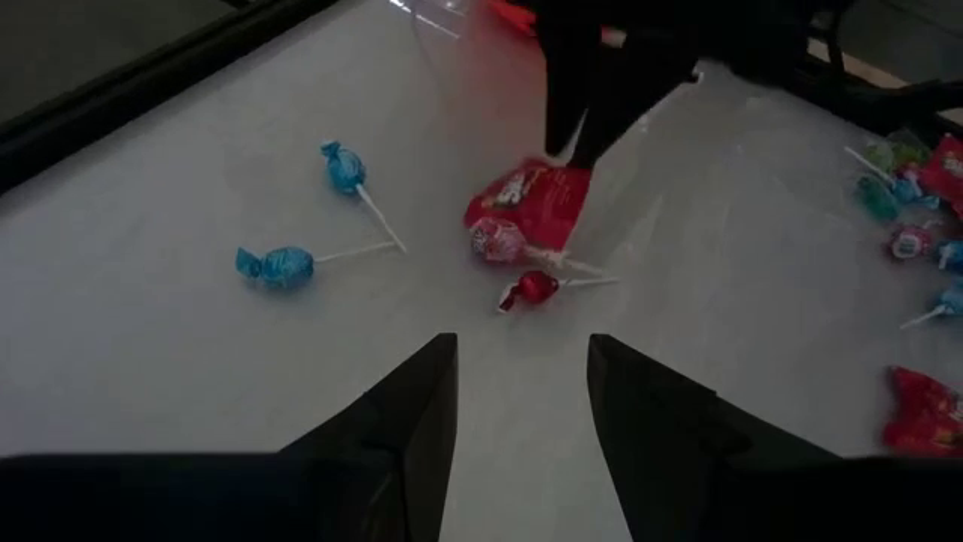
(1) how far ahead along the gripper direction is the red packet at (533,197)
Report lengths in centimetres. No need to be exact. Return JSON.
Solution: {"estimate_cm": 19}
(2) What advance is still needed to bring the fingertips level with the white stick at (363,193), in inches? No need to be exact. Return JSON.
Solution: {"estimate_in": 8}
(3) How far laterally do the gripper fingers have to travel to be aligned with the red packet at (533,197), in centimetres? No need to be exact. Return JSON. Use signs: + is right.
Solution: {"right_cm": 2}
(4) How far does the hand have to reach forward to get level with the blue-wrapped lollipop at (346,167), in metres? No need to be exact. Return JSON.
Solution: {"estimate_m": 0.20}
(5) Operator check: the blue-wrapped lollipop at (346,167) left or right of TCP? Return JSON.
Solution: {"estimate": "left"}
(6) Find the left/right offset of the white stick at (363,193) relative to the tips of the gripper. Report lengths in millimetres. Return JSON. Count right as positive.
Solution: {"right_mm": -85}
